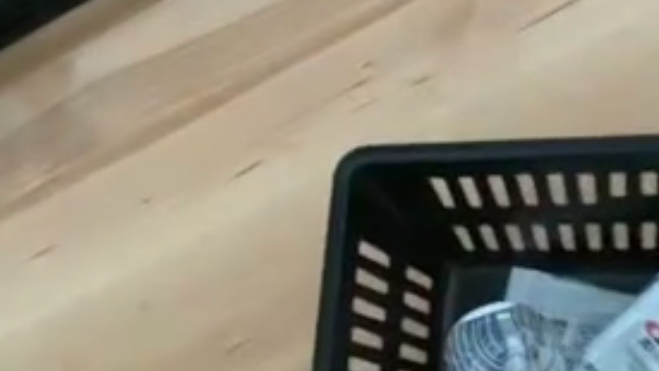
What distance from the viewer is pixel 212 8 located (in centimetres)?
28.6

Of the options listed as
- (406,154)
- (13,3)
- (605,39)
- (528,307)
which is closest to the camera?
(406,154)

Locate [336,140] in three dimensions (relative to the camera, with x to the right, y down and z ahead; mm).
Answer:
(3, -14, 250)

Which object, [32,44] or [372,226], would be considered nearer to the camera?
[372,226]

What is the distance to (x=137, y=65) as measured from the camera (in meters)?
0.29

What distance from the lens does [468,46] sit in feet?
0.80

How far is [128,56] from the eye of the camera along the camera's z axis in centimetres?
29.3

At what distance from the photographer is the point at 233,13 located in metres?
0.28

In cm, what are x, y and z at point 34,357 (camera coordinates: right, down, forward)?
(-9.5, 5.7, 26.4)

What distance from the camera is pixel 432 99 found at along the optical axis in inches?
9.57

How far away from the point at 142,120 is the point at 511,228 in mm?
140

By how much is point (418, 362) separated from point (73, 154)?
0.494 feet

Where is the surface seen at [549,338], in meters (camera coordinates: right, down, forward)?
(0.057, 0.039, 0.192)

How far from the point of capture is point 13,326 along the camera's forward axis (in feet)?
0.89

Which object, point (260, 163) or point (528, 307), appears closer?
point (528, 307)

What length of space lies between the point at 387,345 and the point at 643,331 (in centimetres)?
6.2

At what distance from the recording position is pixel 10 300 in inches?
10.84

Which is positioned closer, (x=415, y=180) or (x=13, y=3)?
(x=415, y=180)

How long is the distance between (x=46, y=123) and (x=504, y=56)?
16.3 cm

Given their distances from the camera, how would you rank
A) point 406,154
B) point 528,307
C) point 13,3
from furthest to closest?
point 13,3, point 528,307, point 406,154

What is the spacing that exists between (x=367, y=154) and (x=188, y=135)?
10.7 cm

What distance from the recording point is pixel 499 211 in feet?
0.62

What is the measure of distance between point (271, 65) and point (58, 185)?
0.09 meters
